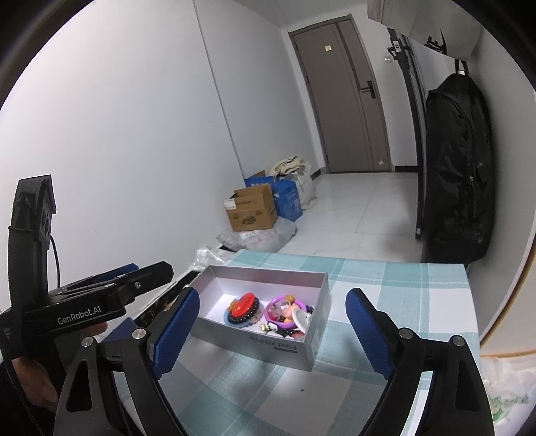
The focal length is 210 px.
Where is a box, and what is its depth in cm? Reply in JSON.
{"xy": [218, 285], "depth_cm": 32.0}
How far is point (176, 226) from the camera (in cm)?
103.5
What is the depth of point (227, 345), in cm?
21.7
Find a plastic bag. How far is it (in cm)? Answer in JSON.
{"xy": [270, 241], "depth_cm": 115.9}
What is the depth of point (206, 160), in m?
1.155
